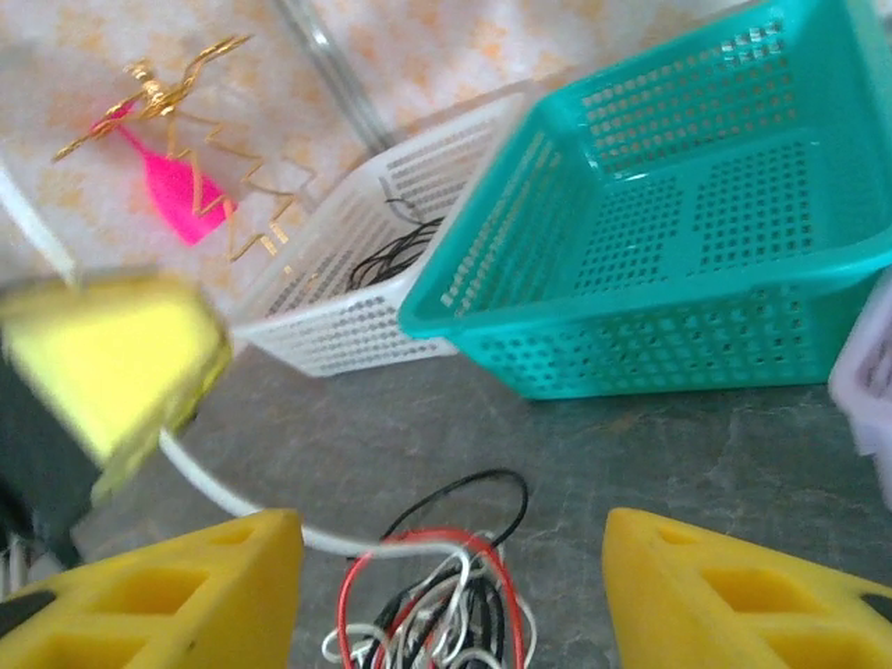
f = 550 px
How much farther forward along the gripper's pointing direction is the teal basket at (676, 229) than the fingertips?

14.1 in

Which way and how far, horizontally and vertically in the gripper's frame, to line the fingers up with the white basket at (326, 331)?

left by 4.1 in, down by 4.9 in

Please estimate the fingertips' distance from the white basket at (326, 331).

14.7 in

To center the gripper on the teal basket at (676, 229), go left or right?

right

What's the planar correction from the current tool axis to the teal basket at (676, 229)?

right by 7.1 in, down by 1.8 in

